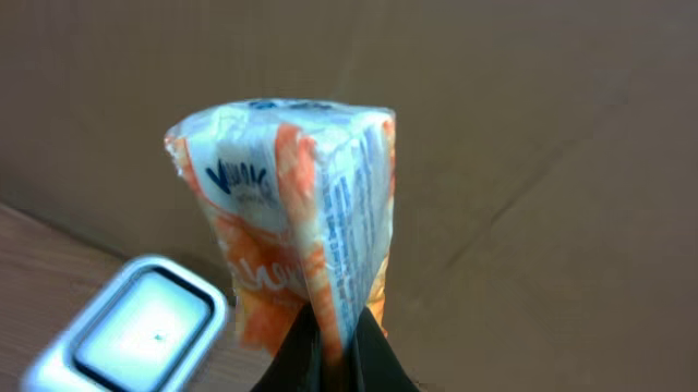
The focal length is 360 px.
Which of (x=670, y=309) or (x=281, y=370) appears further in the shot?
(x=670, y=309)

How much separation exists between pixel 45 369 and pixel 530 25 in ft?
1.165

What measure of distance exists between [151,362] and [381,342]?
24.5 centimetres

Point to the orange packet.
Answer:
[291,207]

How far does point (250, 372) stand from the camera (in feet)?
1.104

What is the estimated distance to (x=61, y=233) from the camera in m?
0.358

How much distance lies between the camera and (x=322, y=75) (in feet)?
0.703

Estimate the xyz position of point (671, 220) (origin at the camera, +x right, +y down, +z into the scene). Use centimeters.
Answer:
(20.2, 1.6, 21.8)

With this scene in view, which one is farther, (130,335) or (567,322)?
(567,322)

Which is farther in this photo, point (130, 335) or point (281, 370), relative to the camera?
point (130, 335)

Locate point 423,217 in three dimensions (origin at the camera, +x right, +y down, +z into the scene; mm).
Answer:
(56, 16, 257)

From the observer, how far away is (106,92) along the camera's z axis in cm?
26.2

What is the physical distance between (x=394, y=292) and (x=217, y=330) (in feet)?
0.485

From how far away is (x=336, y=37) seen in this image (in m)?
0.200

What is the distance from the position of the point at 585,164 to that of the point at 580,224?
0.153 ft

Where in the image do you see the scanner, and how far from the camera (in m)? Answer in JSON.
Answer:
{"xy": [132, 333], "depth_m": 0.253}

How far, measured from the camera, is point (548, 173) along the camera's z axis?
217 millimetres

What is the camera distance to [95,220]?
1.163ft

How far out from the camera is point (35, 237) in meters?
0.346
